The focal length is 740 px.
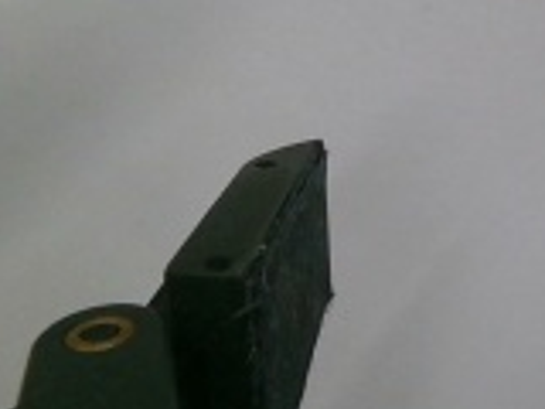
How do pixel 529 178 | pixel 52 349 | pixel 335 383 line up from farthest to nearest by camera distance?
pixel 529 178
pixel 335 383
pixel 52 349

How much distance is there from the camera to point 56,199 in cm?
18.0

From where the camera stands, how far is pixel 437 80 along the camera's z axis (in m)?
0.195

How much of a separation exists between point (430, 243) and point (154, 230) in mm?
63

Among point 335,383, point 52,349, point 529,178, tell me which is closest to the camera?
point 52,349

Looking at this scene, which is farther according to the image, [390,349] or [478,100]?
[478,100]

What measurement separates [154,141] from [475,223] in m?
0.080

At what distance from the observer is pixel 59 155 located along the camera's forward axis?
18.5 centimetres

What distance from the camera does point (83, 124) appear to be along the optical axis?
18.8 cm

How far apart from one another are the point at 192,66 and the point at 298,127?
0.031m

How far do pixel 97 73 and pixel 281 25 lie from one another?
0.155 feet

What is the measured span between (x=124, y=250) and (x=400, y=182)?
2.58 inches

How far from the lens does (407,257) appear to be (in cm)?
17.5

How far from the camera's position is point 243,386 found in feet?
0.254

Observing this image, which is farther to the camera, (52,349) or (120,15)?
(120,15)

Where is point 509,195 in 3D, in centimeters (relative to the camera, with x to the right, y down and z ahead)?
(6.0, -0.2, 18.1)

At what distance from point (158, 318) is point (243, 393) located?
0.011 meters

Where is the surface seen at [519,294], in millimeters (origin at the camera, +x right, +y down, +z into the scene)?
(59, 22, 171)

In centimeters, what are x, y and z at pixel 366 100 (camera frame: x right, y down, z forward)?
(2.5, -2.7, 19.2)

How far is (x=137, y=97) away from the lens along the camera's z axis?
0.627 ft

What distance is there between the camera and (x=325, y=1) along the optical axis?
0.670 ft

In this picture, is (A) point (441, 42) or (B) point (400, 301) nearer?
(B) point (400, 301)

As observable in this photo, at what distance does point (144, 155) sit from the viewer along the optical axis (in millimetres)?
185
